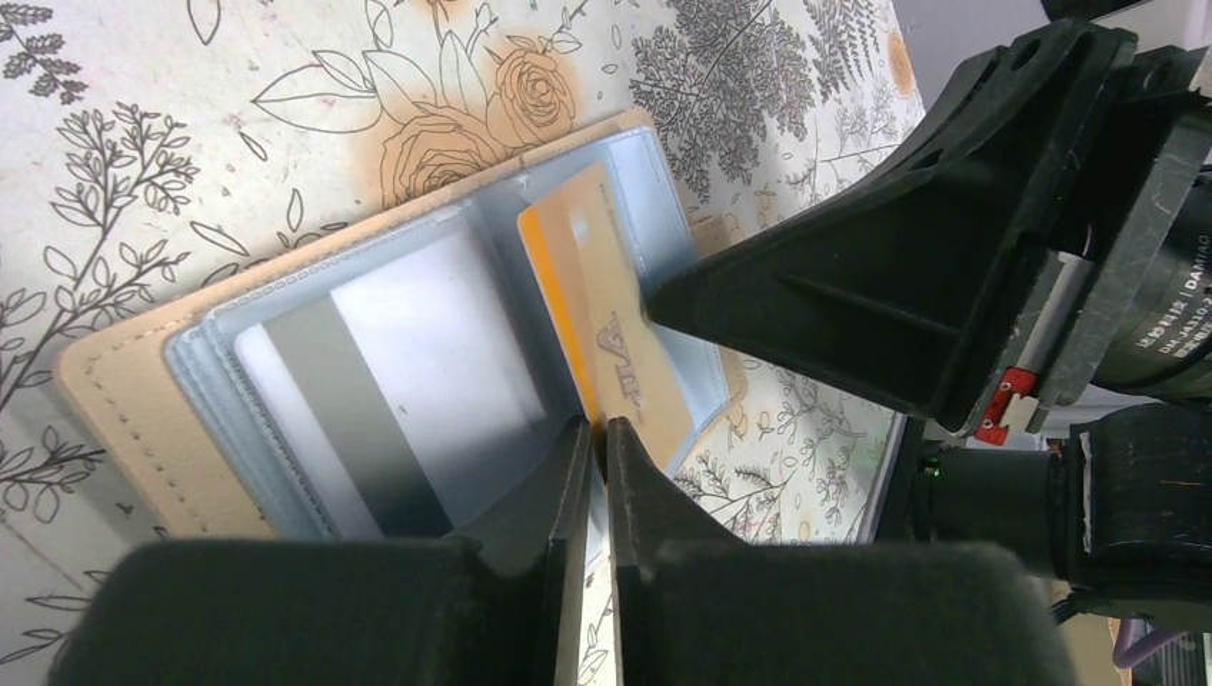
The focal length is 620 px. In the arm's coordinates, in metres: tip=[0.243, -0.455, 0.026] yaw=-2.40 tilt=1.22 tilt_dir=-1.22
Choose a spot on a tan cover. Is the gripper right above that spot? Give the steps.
Tan cover: pixel (122, 415)
Spot straight below the gripper: (554, 428)
Error right in the picture ≈ -0.091 m
Error up in the picture ≈ -0.002 m
Picture right, in the arm's axes = (cos(yaw), sin(yaw)) = (cos(-2.40), sin(-2.40)) = (-0.737, -0.675)
Picture up, in the arm's axes = (-sin(yaw), cos(yaw)) = (0.675, -0.737)
Move = error right * picture right + error up * picture up = -0.091 * (-0.737, -0.675) + (-0.002) * (0.675, -0.737) = (0.066, 0.063) m
Target = tip + move = (0.243, -0.455) + (0.066, 0.063) = (0.309, -0.392) m
Distance to move = sqrt(0.066^2 + 0.063^2) = 0.091 m
Lined up (within 0.02 m)? 0.091 >= 0.02, so no
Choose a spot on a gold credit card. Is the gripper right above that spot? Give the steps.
Gold credit card: pixel (618, 336)
Spot straight below the gripper: (554, 428)
Error right in the picture ≈ 0.010 m
Error up in the picture ≈ 0.024 m
Picture right, in the arm's axes = (cos(yaw), sin(yaw)) = (cos(-2.40), sin(-2.40)) = (-0.737, -0.675)
Picture up, in the arm's axes = (-sin(yaw), cos(yaw)) = (0.675, -0.737)
Move = error right * picture right + error up * picture up = 0.010 * (-0.737, -0.675) + 0.024 * (0.675, -0.737) = (0.009, -0.024) m
Target = tip + move = (0.243, -0.455) + (0.009, -0.024) = (0.252, -0.479) m
Distance to move = sqrt(0.009^2 + (-0.024)^2) = 0.026 m
Lined up (within 0.02 m)? 0.026 >= 0.02, so no
